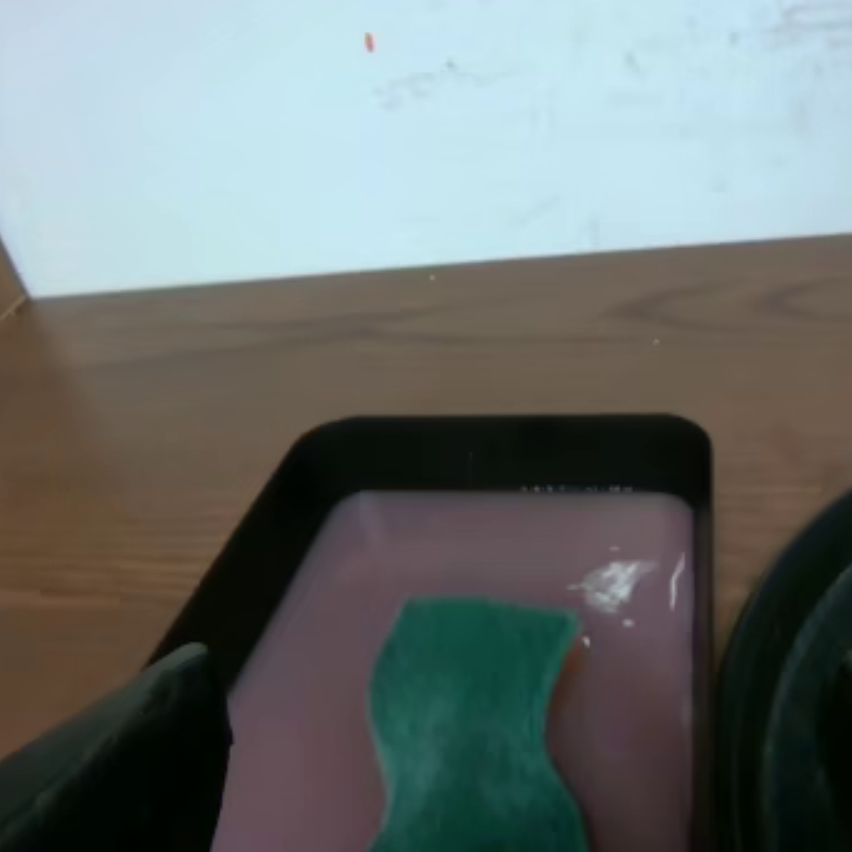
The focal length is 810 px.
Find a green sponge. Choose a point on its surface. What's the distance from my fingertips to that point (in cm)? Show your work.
Where the fingertips would meet: pixel (516, 691), depth ≈ 9.5 cm
Green sponge: pixel (473, 653), depth ≈ 27.0 cm
Forward = object depth - fingertip depth = 27.0 - 9.5 = 17.5 cm
Right of the fingertips ≈ -1.6 cm
Down from the fingertips ≈ 4.9 cm
Distance = sqrt(forward^2 + right^2 + down^2) = sqrt(17.5^2 + (-1.6)^2 + 4.9^2) = 18.2 cm
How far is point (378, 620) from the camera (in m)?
0.33
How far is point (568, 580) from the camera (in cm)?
33.2
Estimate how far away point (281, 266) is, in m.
0.65
